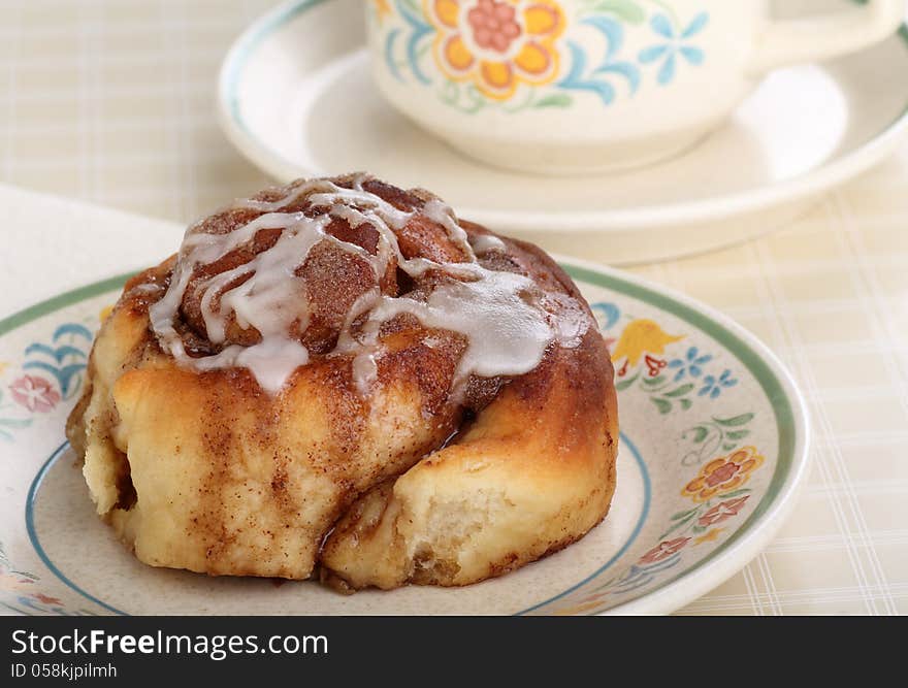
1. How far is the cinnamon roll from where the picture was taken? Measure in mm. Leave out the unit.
385
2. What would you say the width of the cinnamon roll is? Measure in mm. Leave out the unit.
95
